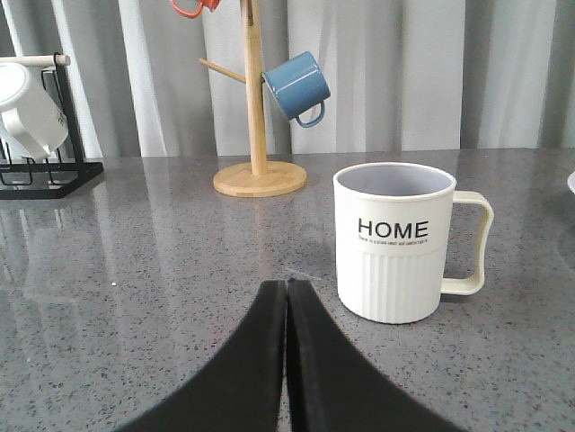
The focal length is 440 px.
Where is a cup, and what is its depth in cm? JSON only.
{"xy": [395, 241], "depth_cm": 28.7}
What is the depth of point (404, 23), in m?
0.686
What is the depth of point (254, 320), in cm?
9.0
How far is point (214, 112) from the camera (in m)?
0.776
